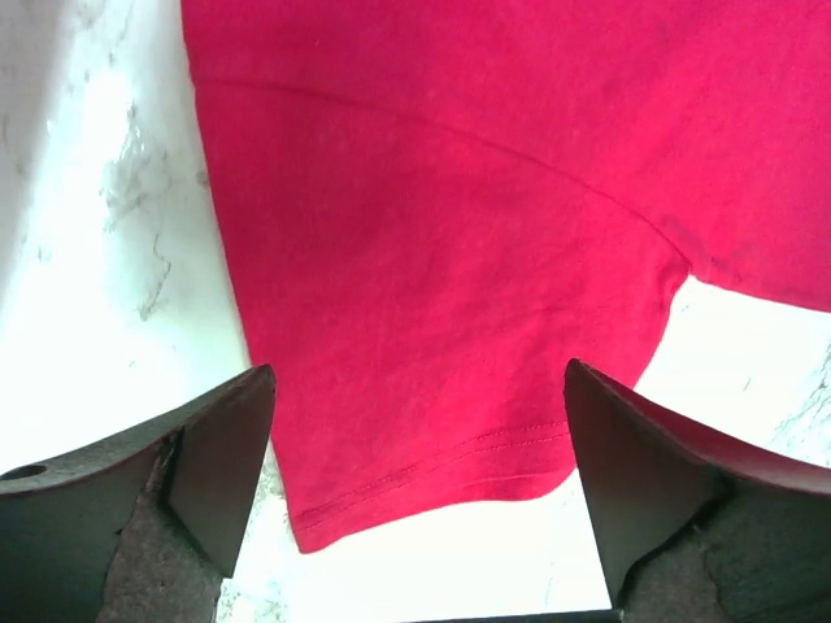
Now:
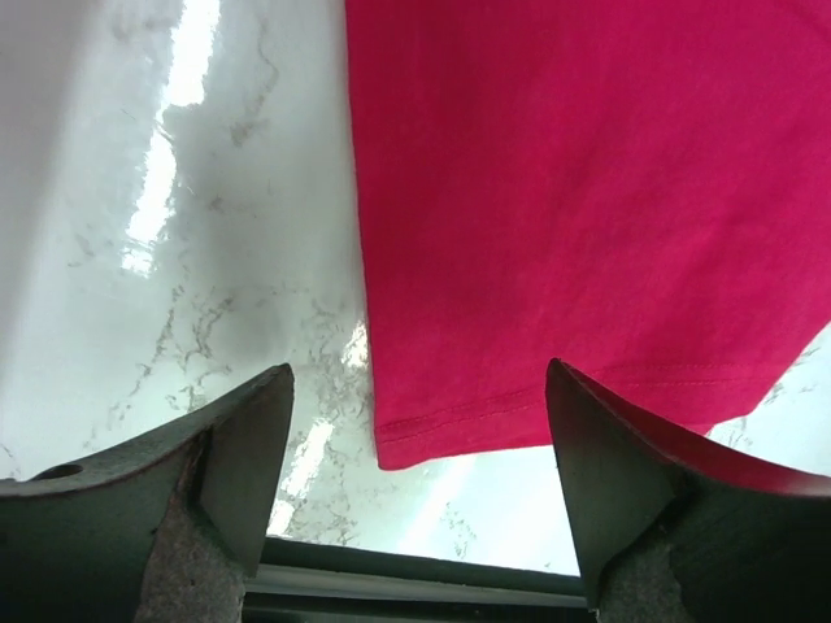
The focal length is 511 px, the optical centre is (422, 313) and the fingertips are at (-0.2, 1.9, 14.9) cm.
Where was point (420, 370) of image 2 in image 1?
[321, 464]
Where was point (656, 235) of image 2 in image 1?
[493, 332]
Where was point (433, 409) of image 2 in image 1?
[338, 495]
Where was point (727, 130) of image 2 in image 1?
[527, 250]
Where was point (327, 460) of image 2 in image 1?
[254, 554]
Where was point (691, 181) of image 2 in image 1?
[509, 289]
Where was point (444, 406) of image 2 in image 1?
[347, 491]
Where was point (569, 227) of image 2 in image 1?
[423, 337]
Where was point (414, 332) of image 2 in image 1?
[311, 436]
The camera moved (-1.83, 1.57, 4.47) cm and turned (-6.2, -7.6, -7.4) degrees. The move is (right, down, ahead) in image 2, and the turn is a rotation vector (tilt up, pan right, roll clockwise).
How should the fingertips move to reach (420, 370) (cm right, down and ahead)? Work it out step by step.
Match in image 1: (321, 464)
Lens distortion: small
With the camera's turn undone = (321, 464) rotated by (6.2, 7.6, 7.4) degrees = (377, 394)
Disparity in x = 377 - 420 = -43 px
Pixels from centre = 377 - 422 = -45 px
Depth = (focal length * move right - pixels from centre * move ahead) / disparity = (511 * (-1.83) - (-45) * 4.47) / (-43) = (-935.13 - (-201.15)) / (-43) = -733.98 / (-43) = 17.1 cm
Right of the camera = (x - centre x) * depth / focal length = (420 - 422) * 17.1 / 511 = -0.1 cm
Down from the camera = (y - centre y) * depth / focal length = (370 - 313) * 17.1 / 511 = 1.9 cm
From the fingertips = (right, down, depth) - fingertips = (-0.1, 1.9, 17.1) - (-0.2, 1.9, 14.9) = (0.1, 0.0, 2.2) cm
Would the fingertips close on that exact spot? maybe
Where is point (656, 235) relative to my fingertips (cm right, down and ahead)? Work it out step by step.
Match in image 1: (493, 332)
Lens distortion: small
With the camera's turn undone = (493, 332) rotated by (6.2, 7.6, 7.4) degrees = (564, 290)
Disparity in x = 564 - 656 = -92 px
Pixels from centre = 564 - 422 = 142 px
Depth = (focal length * move right - pixels from centre * move ahead) / disparity = (511 * (-1.83) - 142 * 4.47) / (-92) = (-935.13 - 634.74) / (-92) = -1569.87 / (-92) = 17.1 cm
Right of the camera = (x - centre x) * depth / focal length = (656 - 422) * 17.1 / 511 = 7.8 cm
Down from the camera = (y - centre y) * depth / focal length = (235 - 313) * 17.1 / 511 = -2.6 cm
From the fingertips = (right, down, depth) - fingertips = (7.8, -2.6, 17.1) - (-0.2, 1.9, 14.9) = (8.0, -4.5, 2.2) cm
Would the fingertips close on that exact spot? no
